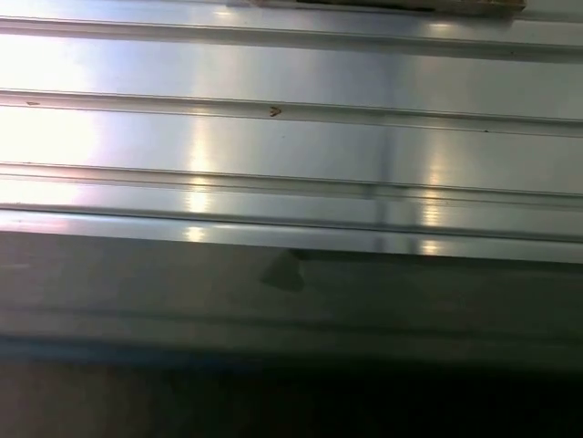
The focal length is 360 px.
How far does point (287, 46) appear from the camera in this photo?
0.645ft

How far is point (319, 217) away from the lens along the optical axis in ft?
0.67

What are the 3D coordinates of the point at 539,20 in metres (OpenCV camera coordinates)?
(0.135, -0.109, 0.193)

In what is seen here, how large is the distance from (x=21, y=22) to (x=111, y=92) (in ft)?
0.21

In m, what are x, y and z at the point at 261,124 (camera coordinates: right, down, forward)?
(-0.015, -0.054, 0.199)

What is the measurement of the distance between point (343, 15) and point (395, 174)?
91 mm

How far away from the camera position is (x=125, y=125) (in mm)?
200

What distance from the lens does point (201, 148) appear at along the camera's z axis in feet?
0.66

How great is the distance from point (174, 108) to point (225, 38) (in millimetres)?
47

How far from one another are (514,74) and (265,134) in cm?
13.9

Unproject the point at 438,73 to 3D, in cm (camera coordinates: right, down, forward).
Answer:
(8.1, -8.1, 19.5)

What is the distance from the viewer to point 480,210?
20.1cm

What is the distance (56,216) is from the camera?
204 mm

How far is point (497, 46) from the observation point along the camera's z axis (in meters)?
0.20

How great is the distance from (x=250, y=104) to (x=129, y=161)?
0.07 meters

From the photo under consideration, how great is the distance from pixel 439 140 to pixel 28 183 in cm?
23.1

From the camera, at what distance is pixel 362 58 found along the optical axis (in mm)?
196

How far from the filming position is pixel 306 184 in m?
0.20
